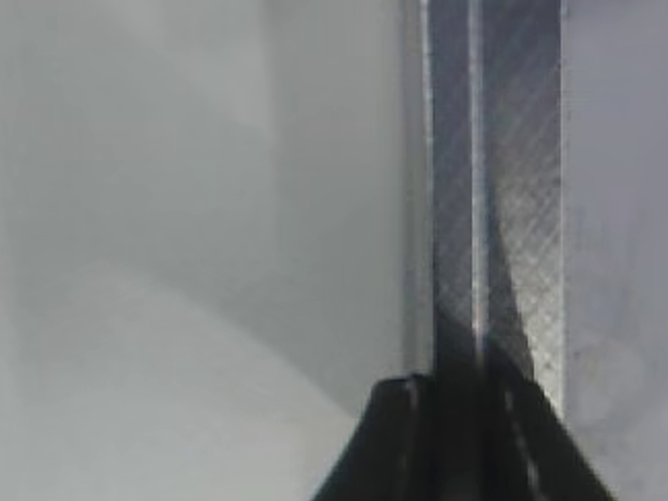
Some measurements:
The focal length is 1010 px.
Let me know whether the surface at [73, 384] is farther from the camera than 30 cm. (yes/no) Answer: no
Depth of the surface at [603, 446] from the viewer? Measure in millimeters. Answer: 117
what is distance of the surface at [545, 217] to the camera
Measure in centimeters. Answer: 10.7
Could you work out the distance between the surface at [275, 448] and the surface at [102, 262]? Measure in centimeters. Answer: 2.9
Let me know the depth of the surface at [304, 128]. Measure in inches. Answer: 4.3
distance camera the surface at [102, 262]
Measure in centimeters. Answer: 11.3
